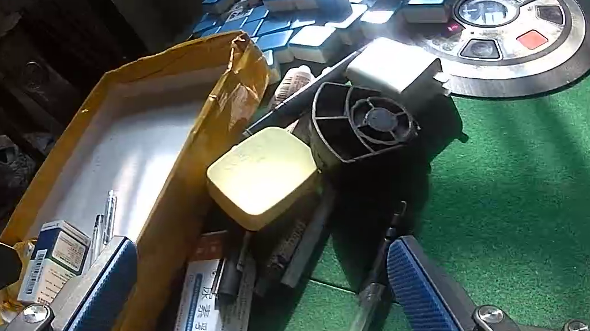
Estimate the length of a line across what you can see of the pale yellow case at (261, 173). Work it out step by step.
Actual span ≈ 5.2 cm
Edge pixels: (239, 143), (289, 211)
Apparent span = √((289 - 239)² + (211 - 143)²) = 84 px
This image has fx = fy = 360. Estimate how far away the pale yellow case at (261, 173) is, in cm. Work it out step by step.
Depth = focal length × actual span / apparent span = 360 × 5.2 / 84 = 22.3 cm
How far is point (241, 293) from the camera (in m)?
0.190
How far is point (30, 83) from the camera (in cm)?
90.1
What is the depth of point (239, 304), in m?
0.185
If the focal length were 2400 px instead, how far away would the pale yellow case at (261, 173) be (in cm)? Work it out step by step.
Depth = focal length × actual span / apparent span = 2400 × 5.2 / 84 = 148.6 cm
